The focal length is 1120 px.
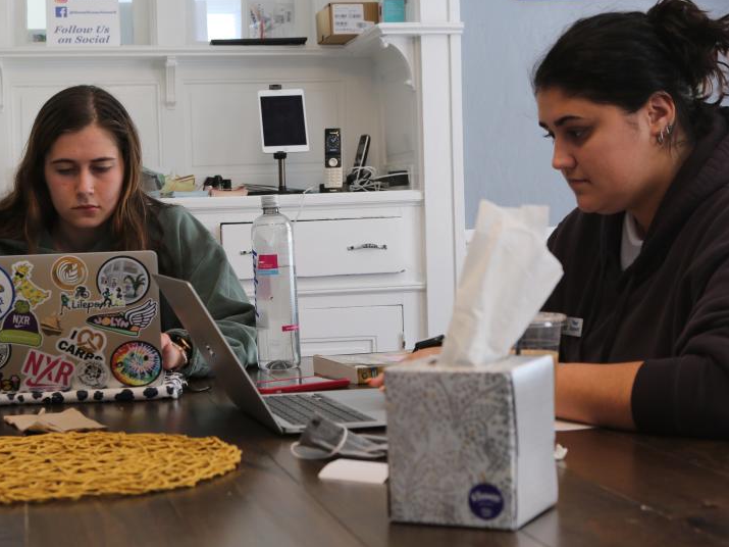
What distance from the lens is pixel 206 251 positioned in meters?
2.04

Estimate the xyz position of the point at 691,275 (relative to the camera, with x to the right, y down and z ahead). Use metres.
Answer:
(0.40, 0.00, 1.37)

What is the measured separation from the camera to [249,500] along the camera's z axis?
2.98ft

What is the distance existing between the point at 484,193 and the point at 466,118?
9.8 inches

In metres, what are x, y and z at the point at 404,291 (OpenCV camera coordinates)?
(0.12, 0.06, 3.47)

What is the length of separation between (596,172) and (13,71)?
2.66m

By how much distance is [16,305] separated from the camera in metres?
1.47

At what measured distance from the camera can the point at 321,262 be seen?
3392 mm

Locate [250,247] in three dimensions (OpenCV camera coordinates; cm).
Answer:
(-34, -8, 333)

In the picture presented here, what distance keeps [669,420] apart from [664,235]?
418 millimetres

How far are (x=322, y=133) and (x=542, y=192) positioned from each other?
0.80 meters

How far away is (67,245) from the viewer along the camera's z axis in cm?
208

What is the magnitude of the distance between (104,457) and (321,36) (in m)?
2.91

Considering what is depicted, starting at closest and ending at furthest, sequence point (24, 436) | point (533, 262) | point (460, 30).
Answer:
1. point (533, 262)
2. point (24, 436)
3. point (460, 30)

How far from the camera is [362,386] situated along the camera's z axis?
1.53m

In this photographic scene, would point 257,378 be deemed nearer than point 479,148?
Yes

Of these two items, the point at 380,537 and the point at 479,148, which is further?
the point at 479,148

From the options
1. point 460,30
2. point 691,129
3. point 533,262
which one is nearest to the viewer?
point 533,262

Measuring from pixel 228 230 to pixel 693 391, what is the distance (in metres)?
2.34

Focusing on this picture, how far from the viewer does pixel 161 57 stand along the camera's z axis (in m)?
3.77

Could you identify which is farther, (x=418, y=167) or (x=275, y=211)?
(x=418, y=167)

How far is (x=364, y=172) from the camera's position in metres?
3.82

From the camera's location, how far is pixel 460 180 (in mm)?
3512
